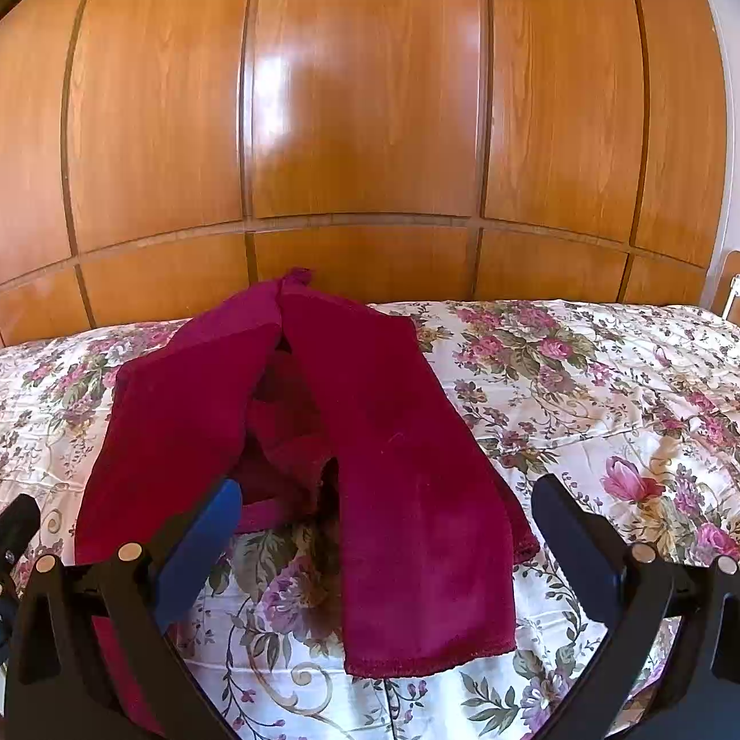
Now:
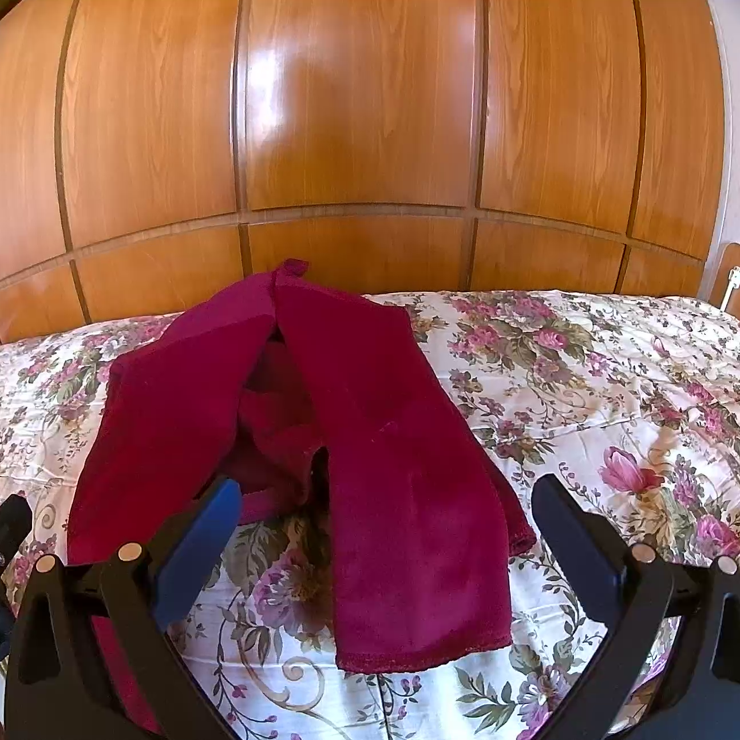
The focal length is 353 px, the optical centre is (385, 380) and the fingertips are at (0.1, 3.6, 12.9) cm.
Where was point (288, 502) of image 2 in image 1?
[297, 511]
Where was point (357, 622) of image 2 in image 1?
[365, 628]
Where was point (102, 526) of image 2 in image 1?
[110, 531]
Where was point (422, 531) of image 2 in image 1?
[428, 539]
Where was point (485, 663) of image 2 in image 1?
[489, 668]
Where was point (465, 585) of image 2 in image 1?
[470, 592]
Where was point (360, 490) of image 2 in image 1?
[370, 502]
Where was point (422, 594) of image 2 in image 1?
[428, 601]
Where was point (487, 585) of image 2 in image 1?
[492, 591]
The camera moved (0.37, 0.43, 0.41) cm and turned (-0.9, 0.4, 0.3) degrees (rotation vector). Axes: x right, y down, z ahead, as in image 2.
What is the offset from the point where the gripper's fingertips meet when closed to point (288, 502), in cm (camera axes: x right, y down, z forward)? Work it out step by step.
Match in image 1: (297, 511)
Lens distortion: small
Corrected for the turn = (297, 511) rotated by (0.9, -0.4, -0.3) degrees = (296, 505)
Shift in x = 296 − 288 = 8 px, too small to triangulate
Depth by eye ≈ 21.6 cm
Right of the camera ≈ -6.4 cm
Down from the camera ≈ 8.0 cm
Offset = (right, down, depth) − fingertips = (-6.4, 8.0, 21.6) − (0.1, 3.6, 12.9) = (-6.5, 4.4, 8.7) cm
Would closing now pinch that exact spot? no
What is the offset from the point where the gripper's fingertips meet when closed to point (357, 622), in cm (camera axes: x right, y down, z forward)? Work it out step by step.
Match in image 1: (365, 628)
Lens distortion: too large to triangulate
Depth by eye ≈ 13.9 cm
Right of the camera ≈ -1.3 cm
Down from the camera ≈ 11.6 cm
Offset = (right, down, depth) − fingertips = (-1.3, 11.6, 13.9) − (0.1, 3.6, 12.9) = (-1.4, 8.0, 1.0) cm
Would closing now pinch that exact spot? no
